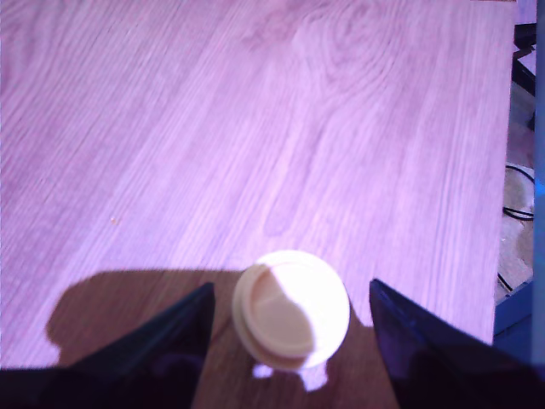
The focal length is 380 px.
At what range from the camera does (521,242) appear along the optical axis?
43.65 inches

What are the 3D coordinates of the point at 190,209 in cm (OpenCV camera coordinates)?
(-3.9, 0.1, 17.7)

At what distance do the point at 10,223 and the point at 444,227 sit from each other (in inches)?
7.67

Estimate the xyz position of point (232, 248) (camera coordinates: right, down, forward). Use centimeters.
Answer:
(-1.9, 1.8, 17.0)

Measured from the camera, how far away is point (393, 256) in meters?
0.171

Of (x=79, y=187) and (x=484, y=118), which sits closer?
(x=79, y=187)

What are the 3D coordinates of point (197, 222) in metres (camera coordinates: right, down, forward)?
(-0.035, 0.007, 0.174)

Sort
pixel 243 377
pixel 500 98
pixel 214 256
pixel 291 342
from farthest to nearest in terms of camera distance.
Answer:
pixel 500 98 > pixel 214 256 > pixel 243 377 > pixel 291 342

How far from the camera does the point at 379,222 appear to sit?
0.178 meters

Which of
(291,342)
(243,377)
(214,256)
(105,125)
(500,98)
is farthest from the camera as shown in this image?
(500,98)

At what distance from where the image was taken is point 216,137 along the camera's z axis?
0.197 metres

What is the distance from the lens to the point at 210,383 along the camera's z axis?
145 mm

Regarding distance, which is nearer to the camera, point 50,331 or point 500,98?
point 50,331

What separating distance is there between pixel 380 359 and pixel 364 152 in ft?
0.324

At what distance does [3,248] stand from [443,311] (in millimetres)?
187

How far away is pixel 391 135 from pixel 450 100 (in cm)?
4.4

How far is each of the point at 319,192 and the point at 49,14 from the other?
0.198m

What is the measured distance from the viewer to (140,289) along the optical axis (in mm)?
159

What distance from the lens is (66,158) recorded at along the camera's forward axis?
0.186m

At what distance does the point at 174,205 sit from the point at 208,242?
0.081 ft

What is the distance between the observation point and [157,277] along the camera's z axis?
0.162 m

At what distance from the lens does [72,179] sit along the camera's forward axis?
0.595 feet
